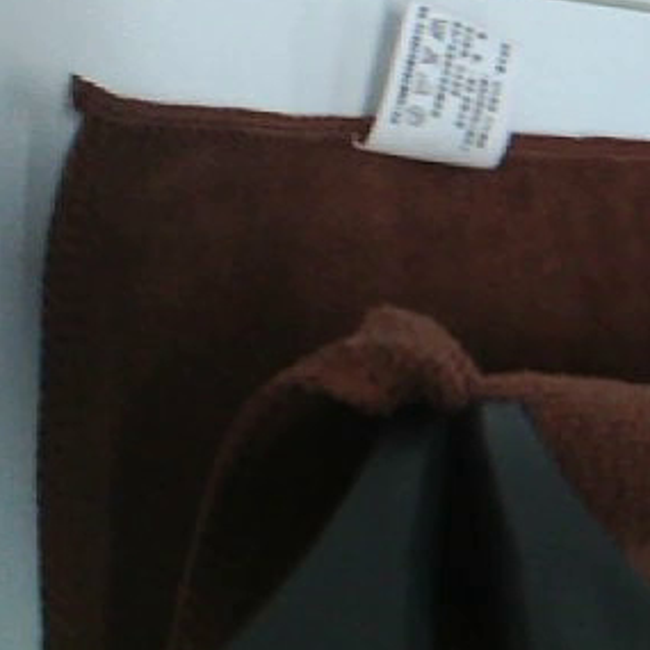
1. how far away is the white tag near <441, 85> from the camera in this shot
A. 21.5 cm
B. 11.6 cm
A
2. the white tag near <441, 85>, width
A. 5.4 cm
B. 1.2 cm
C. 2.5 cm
C
